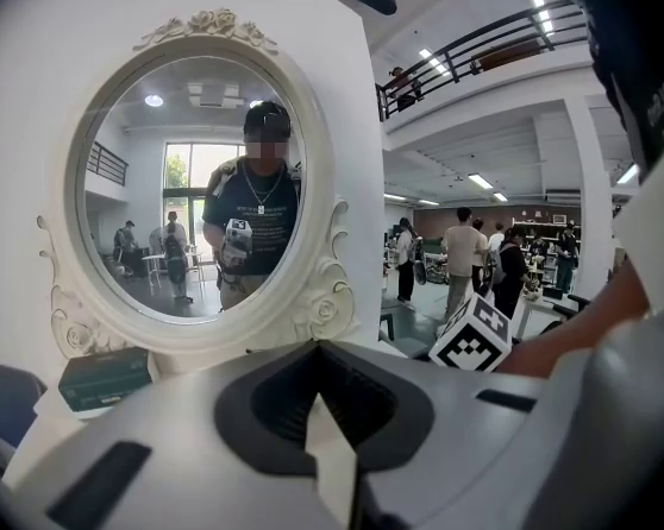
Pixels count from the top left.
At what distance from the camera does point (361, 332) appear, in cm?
Around 47.5 cm.
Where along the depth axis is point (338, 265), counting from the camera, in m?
Close to 0.380 m.
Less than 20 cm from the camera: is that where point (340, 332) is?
No
